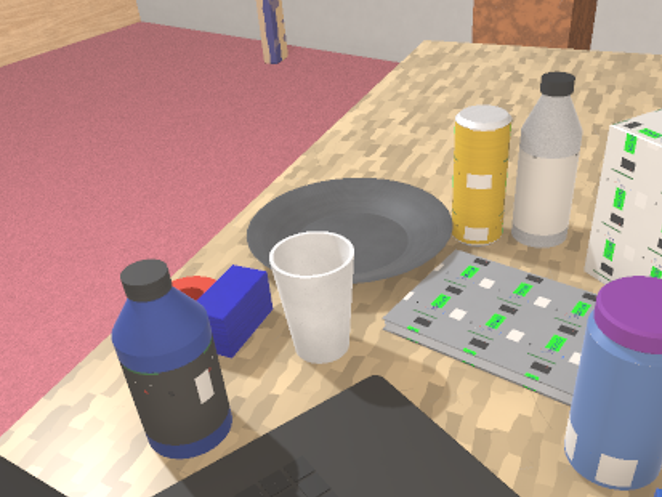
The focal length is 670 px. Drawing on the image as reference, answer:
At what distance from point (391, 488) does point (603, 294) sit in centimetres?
18.4

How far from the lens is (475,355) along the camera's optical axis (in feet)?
1.75

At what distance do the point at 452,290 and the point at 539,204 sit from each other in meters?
0.13

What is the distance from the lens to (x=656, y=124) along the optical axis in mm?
552

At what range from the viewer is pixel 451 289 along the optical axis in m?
0.61

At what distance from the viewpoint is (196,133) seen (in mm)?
2770

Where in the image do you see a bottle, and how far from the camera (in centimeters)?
(170,364), 43.6 centimeters

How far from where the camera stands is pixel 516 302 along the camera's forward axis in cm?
58.6

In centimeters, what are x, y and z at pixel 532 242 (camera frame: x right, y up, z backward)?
(20.8, 0.5, -67.9)

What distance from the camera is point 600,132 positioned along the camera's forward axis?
90.4 cm

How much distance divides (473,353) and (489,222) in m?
0.18

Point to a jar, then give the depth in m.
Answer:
(632, 380), 0.372 m

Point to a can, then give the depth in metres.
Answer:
(480,173), 0.642 metres

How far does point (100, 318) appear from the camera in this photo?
1764 millimetres

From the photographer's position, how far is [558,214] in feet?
2.16

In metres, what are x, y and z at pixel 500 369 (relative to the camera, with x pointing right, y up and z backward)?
(0.136, -0.097, -0.523)
